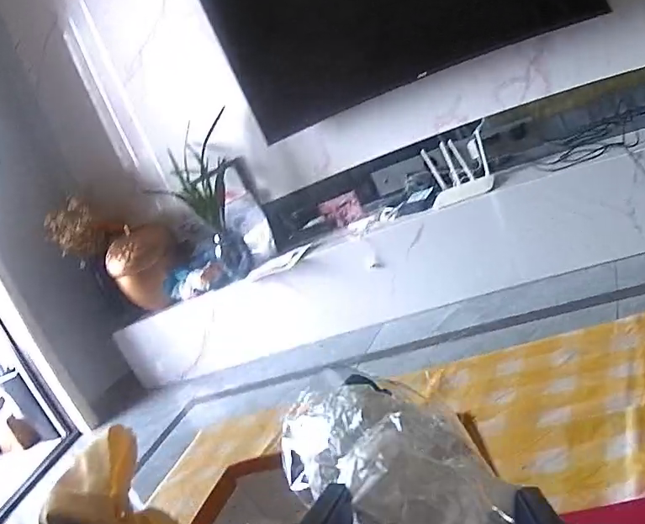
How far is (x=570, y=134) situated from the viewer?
1.87 m

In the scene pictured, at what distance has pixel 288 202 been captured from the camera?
93.12 inches

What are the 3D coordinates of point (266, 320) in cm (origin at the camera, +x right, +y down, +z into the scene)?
(-20.5, 20.6, 227.2)

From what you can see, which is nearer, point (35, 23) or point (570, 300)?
point (570, 300)

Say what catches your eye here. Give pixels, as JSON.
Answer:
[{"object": "crinkled clear plastic bag", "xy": [409, 482]}]

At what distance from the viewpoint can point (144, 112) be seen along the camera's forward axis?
243.7cm

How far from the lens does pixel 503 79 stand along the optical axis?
1867 mm

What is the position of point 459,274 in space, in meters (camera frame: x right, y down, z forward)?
(0.420, 0.036, 1.909)

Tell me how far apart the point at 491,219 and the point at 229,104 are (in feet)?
3.52

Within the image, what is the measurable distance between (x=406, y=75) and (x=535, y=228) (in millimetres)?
616

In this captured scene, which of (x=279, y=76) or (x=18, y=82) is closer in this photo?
(x=279, y=76)

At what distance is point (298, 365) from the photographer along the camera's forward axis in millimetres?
2108

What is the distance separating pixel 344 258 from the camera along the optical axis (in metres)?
2.05

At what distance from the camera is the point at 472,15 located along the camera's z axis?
5.669 ft

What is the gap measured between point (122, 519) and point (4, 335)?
108.52 inches

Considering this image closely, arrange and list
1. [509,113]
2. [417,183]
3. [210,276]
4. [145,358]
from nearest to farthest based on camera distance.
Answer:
[509,113], [417,183], [210,276], [145,358]

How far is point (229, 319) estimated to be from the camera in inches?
92.23

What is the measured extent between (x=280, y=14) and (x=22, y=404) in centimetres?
215.8
